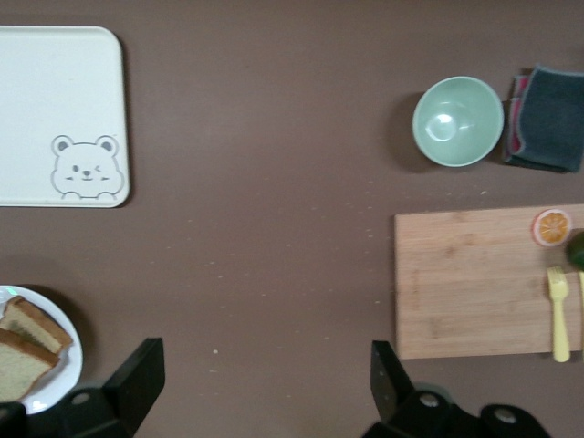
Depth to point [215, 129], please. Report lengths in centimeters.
About 54.4 cm from the camera.
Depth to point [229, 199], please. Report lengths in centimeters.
About 55.9 cm from the camera.
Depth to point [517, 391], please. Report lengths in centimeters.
About 58.9 cm from the camera.
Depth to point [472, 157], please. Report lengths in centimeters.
About 49.2 cm from the camera.
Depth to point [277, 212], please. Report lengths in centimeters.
About 55.9 cm from the camera.
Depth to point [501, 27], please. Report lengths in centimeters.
About 51.0 cm from the camera.
